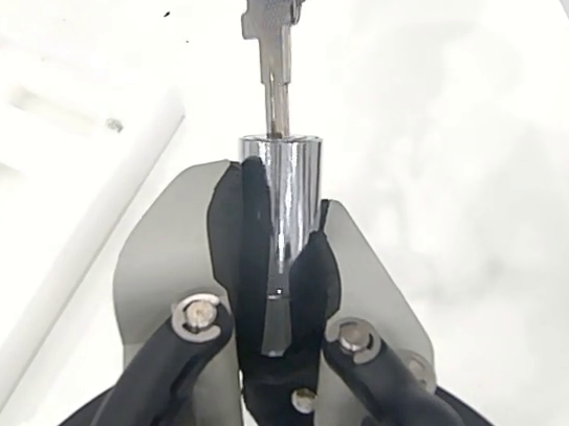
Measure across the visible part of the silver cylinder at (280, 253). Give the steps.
True size: about 4.6 cm
Edges: (280, 138), (280, 354)
Size in pixels = 354 - 138 = 216 px
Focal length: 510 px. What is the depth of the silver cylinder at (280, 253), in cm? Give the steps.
Distance = focal length * true size / size in pixels = 510 * 4.6 / 216 = 10.9 cm
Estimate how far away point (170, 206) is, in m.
0.106
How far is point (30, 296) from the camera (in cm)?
36.6
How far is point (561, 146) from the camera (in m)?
0.396
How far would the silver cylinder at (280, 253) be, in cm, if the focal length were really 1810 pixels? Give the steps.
Distance = focal length * true size / size in pixels = 1810 * 4.6 / 216 = 38.5 cm
